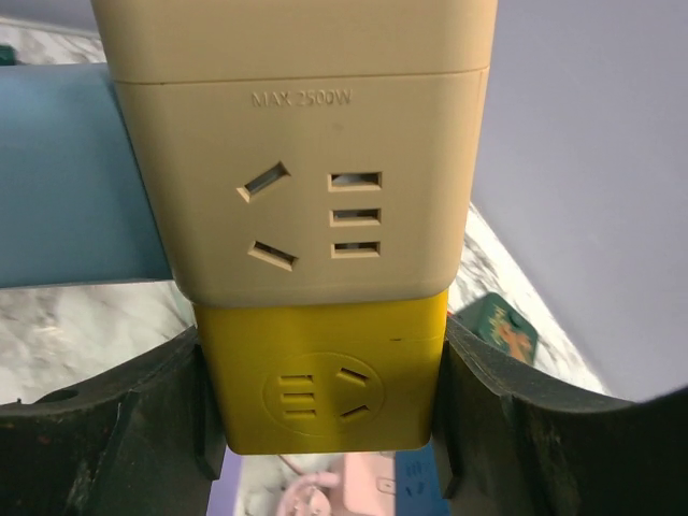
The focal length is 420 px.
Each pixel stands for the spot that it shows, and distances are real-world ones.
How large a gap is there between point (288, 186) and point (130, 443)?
0.168ft

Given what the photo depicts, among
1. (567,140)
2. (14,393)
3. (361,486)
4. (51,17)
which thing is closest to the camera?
(14,393)

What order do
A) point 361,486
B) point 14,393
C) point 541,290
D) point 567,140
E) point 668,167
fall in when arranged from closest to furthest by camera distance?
point 14,393
point 361,486
point 668,167
point 567,140
point 541,290

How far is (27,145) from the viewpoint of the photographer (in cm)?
6.8

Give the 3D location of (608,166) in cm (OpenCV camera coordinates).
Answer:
(37.3, -13.4, 59.4)

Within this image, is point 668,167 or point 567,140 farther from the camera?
point 567,140

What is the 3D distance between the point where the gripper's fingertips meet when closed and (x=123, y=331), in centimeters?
23.5

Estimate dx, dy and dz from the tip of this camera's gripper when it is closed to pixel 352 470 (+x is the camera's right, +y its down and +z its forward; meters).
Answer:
(0.010, 0.138, 0.166)

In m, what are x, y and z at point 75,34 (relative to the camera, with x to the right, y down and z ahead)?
(-0.300, -0.249, 0.462)

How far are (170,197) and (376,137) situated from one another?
1.37 inches

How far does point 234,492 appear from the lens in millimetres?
295

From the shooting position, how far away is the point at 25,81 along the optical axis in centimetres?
6.7

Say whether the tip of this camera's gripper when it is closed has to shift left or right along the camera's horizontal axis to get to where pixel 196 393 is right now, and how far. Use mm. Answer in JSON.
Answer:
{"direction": "left", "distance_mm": 30}

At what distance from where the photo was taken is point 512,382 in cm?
8.0

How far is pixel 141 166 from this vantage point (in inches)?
2.71

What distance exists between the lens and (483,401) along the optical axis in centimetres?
8.0

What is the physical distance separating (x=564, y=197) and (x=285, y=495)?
57.6 cm

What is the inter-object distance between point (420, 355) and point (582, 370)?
647 mm

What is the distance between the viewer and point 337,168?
0.220ft

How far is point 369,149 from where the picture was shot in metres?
0.07

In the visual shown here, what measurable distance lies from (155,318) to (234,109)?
313 millimetres

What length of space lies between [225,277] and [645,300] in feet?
2.25

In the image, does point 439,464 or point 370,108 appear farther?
point 439,464

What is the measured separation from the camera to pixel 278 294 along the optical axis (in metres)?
0.08

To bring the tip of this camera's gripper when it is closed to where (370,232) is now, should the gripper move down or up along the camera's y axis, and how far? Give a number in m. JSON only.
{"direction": "up", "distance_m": 0.024}

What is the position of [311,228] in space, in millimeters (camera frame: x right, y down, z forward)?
(-6, -5, 73)

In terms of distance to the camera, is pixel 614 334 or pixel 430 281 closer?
pixel 430 281
